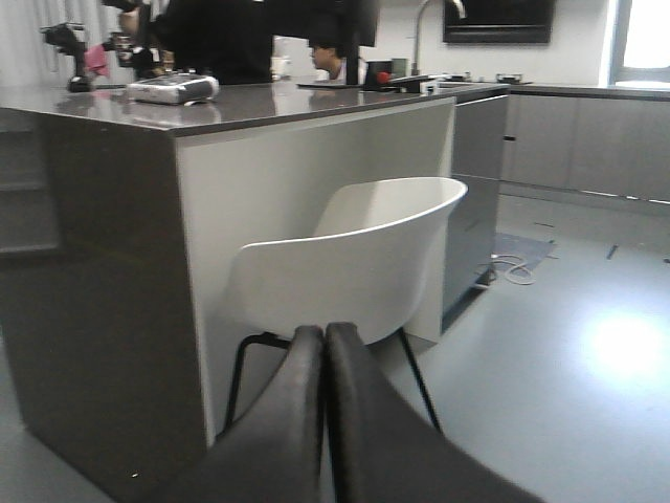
sensor-to-surface at (554,297) distance	2.3 m
the surface at (51,449) distance to camera	1.4 m
camera range to the surface at (440,212)	0.9 m
closer to viewer the surface at (470,326) vs the surface at (246,192)	the surface at (246,192)
